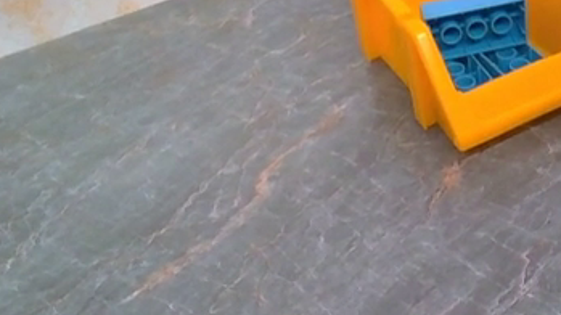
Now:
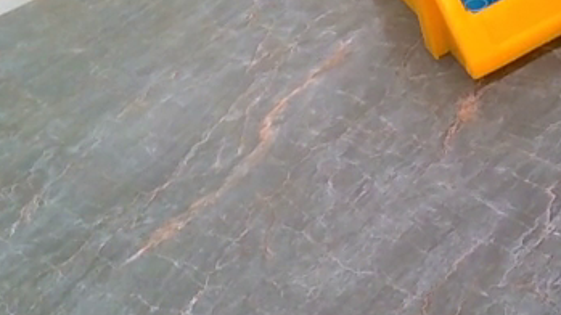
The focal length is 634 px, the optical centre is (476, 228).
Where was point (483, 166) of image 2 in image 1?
[464, 230]
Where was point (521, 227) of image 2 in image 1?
[498, 288]
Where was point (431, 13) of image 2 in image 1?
[424, 89]
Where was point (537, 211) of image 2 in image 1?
[513, 273]
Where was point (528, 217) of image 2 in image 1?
[504, 279]
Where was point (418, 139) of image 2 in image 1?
[406, 201]
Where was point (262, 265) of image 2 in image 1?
[255, 312]
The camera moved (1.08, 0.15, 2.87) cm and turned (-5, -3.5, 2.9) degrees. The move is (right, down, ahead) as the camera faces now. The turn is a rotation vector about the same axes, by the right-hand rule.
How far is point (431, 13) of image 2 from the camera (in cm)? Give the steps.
Match in image 1: (424, 89)
Lens distortion: small
With the camera's turn undone = (424, 89) rotated by (5, 3.5, -2.9) degrees = (454, 32)
Shift in x = 454 - 431 = 23 px
Pixels from centre = 454 - 476 = -22 px
Depth = (focal length * move right - pixels from centre * move ahead) / shift = (634 * 1.08 - (-22) * 2.87) / 23 = (684.72 - (-63.14)) / 23 = 747.86 / 23 = 32.5 cm
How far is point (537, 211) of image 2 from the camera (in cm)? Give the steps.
Match in image 1: (513, 273)
Lens distortion: small
With the camera's turn undone = (513, 273) rotated by (5, 3.5, -2.9) degrees = (553, 215)
Shift in x = 553 - 537 = 16 px
Pixels from centre = 553 - 476 = 77 px
Depth = (focal length * move right - pixels from centre * move ahead) / shift = (634 * 1.08 - 77 * 2.87) / 16 = (684.72 - 220.99) / 16 = 463.73 / 16 = 29.0 cm
